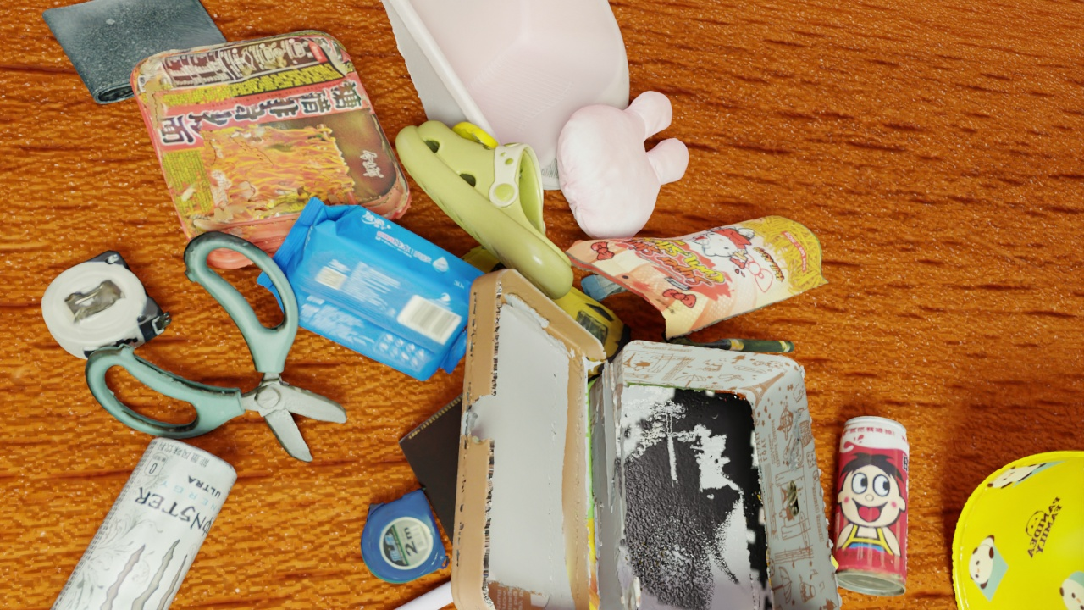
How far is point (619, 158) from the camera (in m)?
0.67
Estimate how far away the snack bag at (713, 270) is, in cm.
64.1
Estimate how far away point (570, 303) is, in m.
0.60
